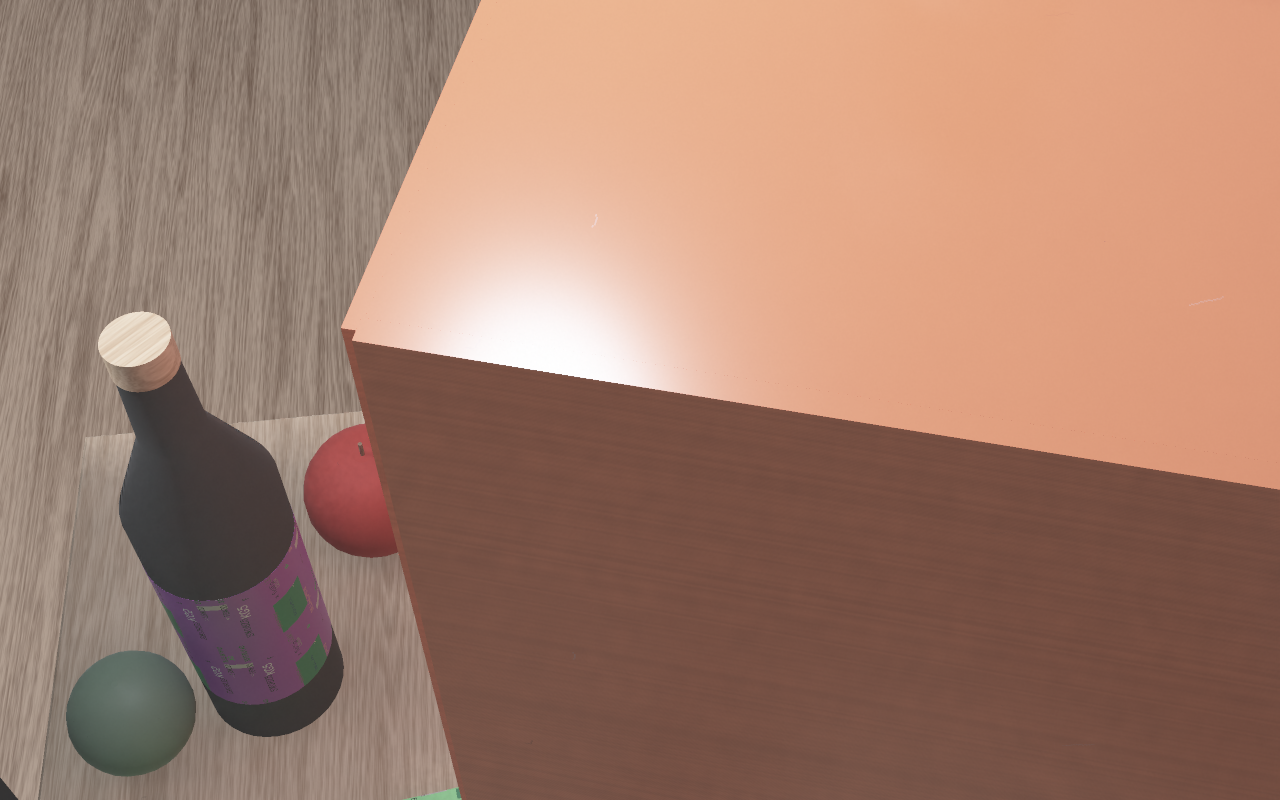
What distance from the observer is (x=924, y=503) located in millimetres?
319

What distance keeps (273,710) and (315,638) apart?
5.1cm

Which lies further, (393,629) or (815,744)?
(393,629)

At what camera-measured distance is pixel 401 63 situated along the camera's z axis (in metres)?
2.442

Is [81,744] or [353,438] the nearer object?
[81,744]

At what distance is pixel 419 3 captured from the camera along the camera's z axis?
253.1cm

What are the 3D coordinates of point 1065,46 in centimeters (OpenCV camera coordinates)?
(10.1, -8.4, 37.0)

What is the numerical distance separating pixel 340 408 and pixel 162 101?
2.253ft

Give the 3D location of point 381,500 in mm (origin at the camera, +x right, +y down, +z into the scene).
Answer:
(-147, 57, 884)

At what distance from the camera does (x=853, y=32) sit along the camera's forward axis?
37.4 centimetres

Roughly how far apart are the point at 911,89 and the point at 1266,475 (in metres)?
0.123

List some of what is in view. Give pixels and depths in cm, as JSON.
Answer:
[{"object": "bottle", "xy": [219, 543], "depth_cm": 71.8}]

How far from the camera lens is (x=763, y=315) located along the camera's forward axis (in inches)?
12.60

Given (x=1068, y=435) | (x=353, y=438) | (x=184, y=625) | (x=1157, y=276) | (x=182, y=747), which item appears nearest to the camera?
(x=1068, y=435)

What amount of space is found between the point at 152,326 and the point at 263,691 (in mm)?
252

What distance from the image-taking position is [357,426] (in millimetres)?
915

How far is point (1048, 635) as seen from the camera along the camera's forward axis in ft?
1.146

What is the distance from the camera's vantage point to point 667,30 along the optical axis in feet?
1.230
